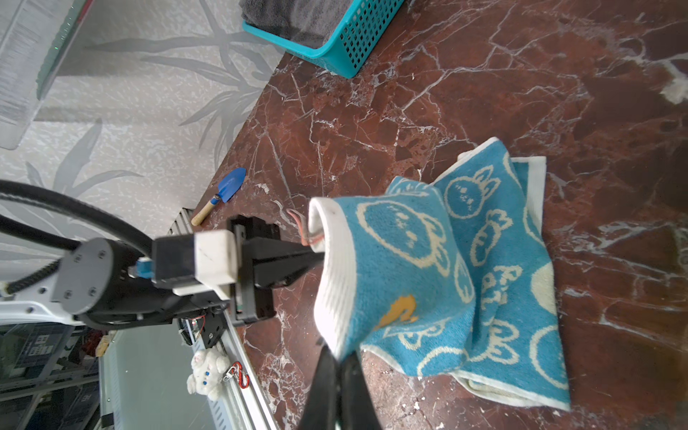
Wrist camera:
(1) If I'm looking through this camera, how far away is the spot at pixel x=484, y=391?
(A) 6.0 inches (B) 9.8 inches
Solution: B
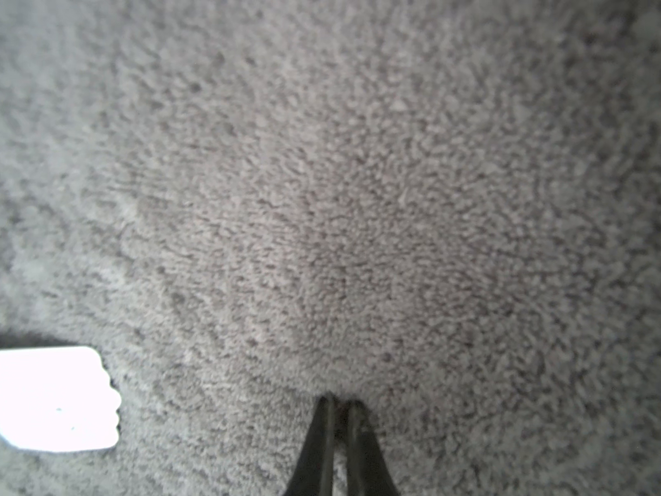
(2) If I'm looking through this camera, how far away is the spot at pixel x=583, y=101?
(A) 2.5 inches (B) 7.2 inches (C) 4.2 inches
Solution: A
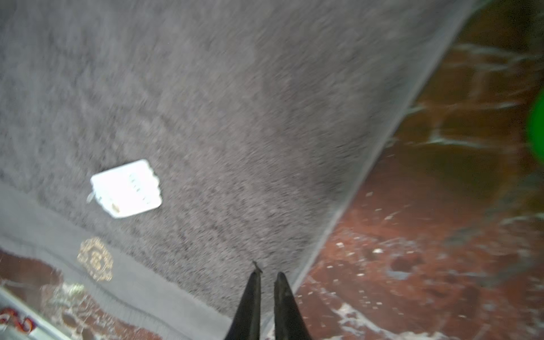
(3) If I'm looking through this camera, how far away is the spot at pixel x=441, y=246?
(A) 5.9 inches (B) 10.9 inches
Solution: A
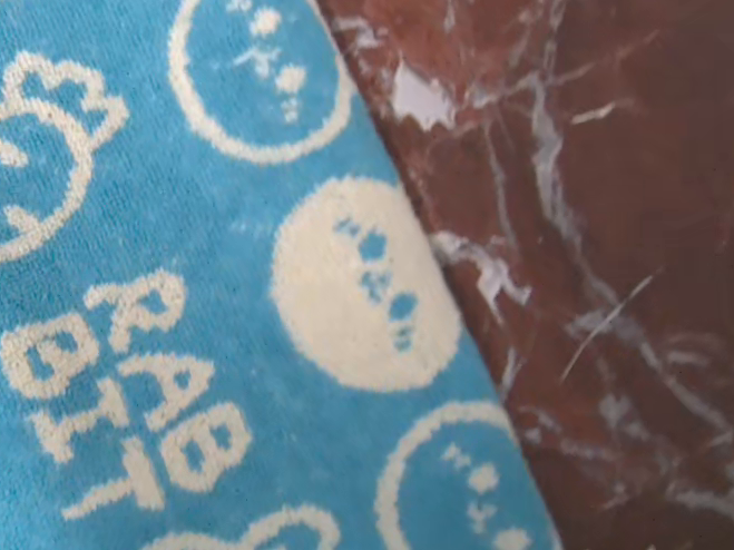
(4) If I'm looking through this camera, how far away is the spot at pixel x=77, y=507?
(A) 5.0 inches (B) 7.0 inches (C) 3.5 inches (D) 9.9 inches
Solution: B
